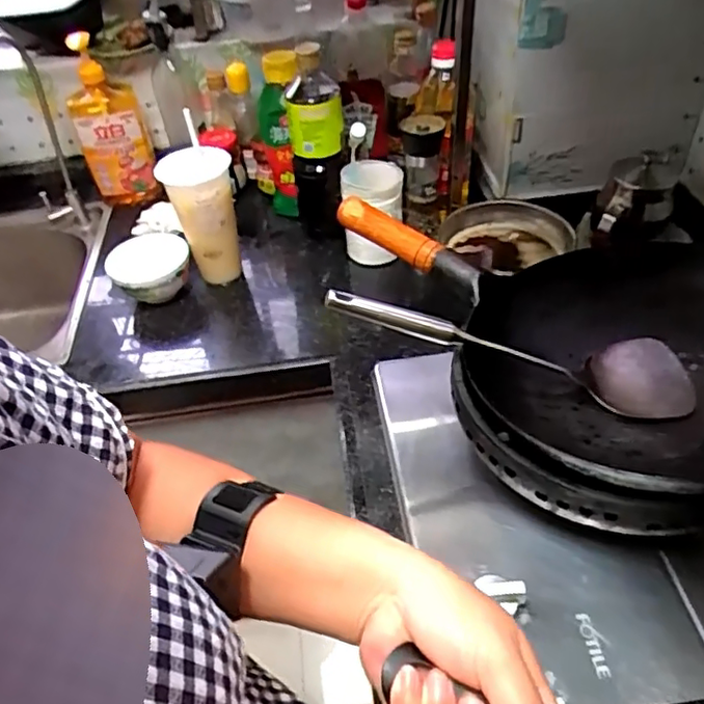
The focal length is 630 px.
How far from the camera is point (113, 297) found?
1.312m

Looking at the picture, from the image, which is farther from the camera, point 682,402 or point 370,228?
point 370,228

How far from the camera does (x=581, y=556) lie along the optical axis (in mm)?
572

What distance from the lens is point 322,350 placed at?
80.3cm

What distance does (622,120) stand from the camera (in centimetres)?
90.8

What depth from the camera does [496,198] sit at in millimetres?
926

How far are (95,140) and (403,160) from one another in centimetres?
49.9

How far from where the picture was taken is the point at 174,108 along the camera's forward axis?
3.431 feet

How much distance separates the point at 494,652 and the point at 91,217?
3.289 feet

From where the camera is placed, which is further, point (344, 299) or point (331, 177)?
point (331, 177)

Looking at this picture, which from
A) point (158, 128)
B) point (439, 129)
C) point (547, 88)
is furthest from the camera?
point (158, 128)

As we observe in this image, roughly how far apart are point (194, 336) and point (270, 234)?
0.274m

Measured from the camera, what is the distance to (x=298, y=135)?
858 mm

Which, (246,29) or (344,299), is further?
(246,29)

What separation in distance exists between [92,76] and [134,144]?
0.112 meters

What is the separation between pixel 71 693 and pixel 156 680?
0.089 ft

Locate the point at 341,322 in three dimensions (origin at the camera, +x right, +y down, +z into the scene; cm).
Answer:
(-1.5, -3.9, 83.8)

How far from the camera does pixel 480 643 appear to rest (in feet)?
0.952

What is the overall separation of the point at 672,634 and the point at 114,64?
1095 mm

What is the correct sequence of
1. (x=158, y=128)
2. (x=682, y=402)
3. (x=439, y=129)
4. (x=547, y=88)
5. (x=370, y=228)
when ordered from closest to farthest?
(x=682, y=402), (x=370, y=228), (x=439, y=129), (x=547, y=88), (x=158, y=128)

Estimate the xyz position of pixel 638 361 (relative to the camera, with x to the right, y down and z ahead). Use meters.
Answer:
(0.294, 0.010, 0.646)

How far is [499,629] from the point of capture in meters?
0.295

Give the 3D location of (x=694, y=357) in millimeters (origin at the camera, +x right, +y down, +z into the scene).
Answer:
(340, 6, 625)
